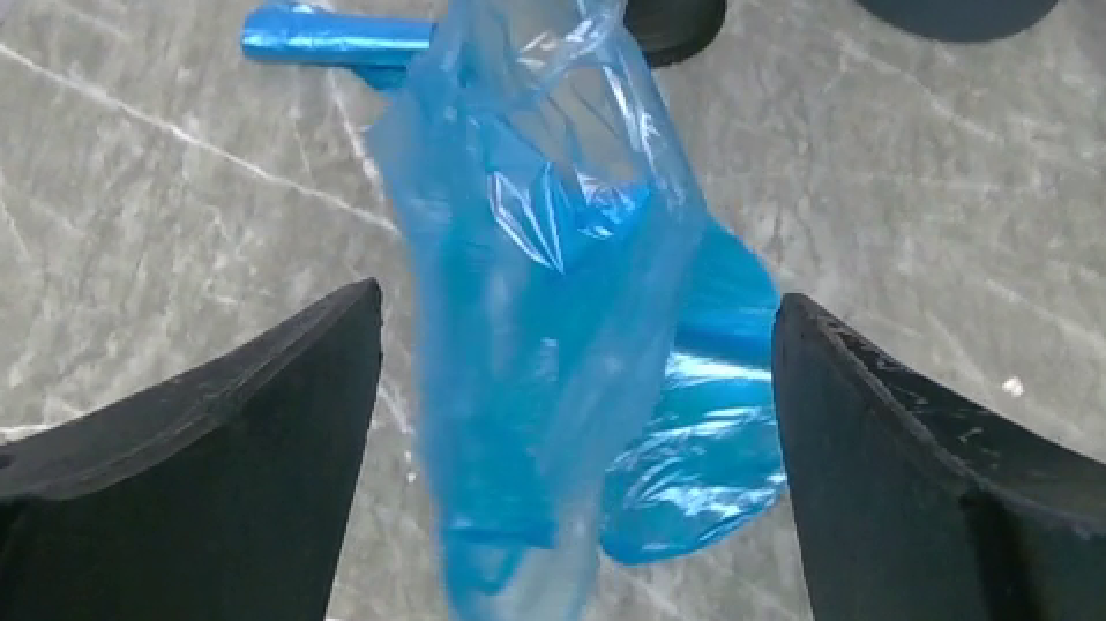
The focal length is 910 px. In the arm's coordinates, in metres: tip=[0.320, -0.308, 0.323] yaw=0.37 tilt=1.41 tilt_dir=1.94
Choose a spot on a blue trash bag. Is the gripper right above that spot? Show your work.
Blue trash bag: pixel (546, 197)
Spot straight below the gripper: (616, 579)
Error right in the picture ≈ -0.010 m
Error up in the picture ≈ 0.045 m
Picture right, in the arm's axes = (cos(yaw), sin(yaw)) = (cos(0.37), sin(0.37)) = (0.932, 0.362)
Picture up, in the arm's axes = (-sin(yaw), cos(yaw)) = (-0.362, 0.932)
Move = error right × picture right + error up × picture up = -0.010 × (0.932, 0.362) + 0.045 × (-0.362, 0.932) = (-0.026, 0.038) m
Target = tip + move = (0.320, -0.308) + (-0.026, 0.038) = (0.294, -0.270) m
Length of the move = √((-0.026)² + 0.038²) = 0.046 m
Lined up (within 0.02 m)? 0.046 ≥ 0.02, so no
